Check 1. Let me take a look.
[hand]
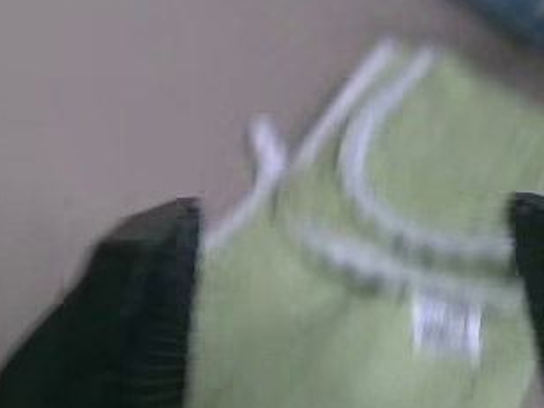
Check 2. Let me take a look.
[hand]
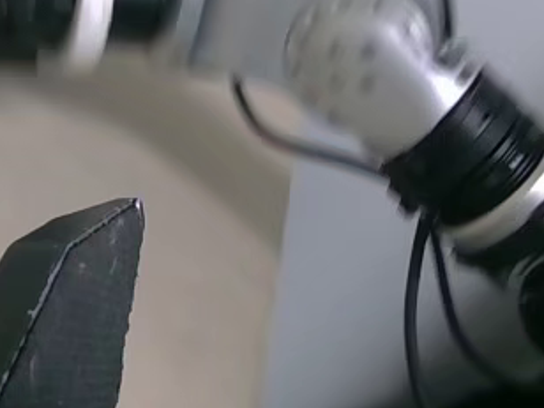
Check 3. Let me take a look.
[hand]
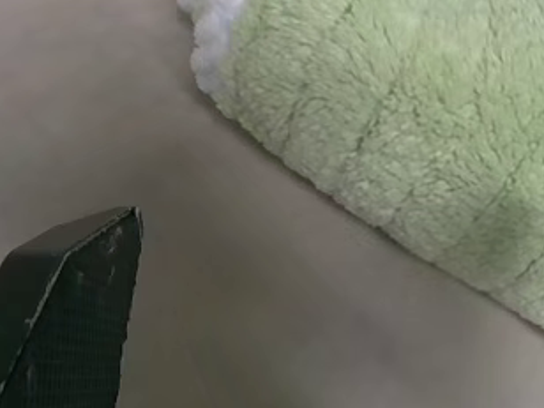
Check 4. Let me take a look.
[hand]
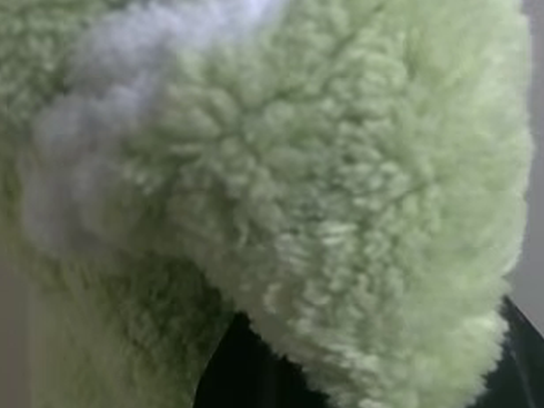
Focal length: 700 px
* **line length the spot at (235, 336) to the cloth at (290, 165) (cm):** 2.0
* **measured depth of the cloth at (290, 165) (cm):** 5.6
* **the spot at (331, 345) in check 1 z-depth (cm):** 22.4
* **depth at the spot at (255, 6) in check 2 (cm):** 25.8
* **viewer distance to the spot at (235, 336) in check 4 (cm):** 6.7
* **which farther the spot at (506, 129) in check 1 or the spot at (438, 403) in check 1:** spot at (506, 129) in check 1
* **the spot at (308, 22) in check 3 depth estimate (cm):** 11.1
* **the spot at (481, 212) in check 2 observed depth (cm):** 26.8
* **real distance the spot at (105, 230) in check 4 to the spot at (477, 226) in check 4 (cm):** 3.5
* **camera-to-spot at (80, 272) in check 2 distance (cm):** 7.9
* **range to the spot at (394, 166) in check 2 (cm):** 27.5
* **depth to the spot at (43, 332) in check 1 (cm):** 7.1
